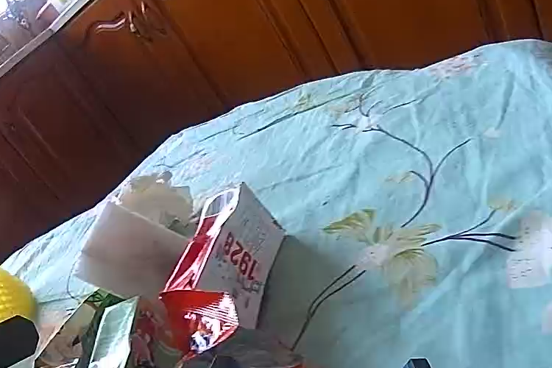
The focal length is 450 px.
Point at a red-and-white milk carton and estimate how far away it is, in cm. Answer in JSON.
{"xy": [234, 246], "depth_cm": 25.0}
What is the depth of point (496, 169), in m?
0.243
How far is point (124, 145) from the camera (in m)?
1.465
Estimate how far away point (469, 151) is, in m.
0.266
